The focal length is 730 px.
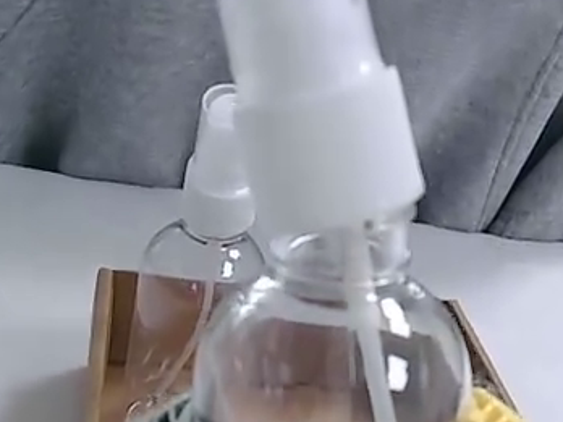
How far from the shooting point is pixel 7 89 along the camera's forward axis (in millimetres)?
453

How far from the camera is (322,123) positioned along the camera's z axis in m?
0.09

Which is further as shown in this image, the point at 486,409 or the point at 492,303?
the point at 492,303

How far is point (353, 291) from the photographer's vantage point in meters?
0.10

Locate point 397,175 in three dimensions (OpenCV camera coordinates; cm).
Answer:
(1.5, -0.4, 9.2)

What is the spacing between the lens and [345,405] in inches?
3.84

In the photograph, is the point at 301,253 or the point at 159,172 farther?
the point at 159,172

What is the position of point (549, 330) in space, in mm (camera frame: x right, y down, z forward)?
(174, 77, 466)

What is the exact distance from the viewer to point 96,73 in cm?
45.2

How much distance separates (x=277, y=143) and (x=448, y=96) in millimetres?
415

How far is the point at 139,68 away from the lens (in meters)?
0.45

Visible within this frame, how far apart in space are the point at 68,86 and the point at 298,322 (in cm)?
39.2

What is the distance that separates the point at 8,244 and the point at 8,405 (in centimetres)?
11.4

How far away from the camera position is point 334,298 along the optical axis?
0.10 m

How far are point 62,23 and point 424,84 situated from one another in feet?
0.73

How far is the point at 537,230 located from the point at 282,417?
0.48 metres

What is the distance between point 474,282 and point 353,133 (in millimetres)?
431

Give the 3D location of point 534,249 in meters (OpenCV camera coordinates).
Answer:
(0.190, 0.029, 0.544)

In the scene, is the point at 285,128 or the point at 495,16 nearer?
the point at 285,128

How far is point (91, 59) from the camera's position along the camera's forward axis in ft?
1.46

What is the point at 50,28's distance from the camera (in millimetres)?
432
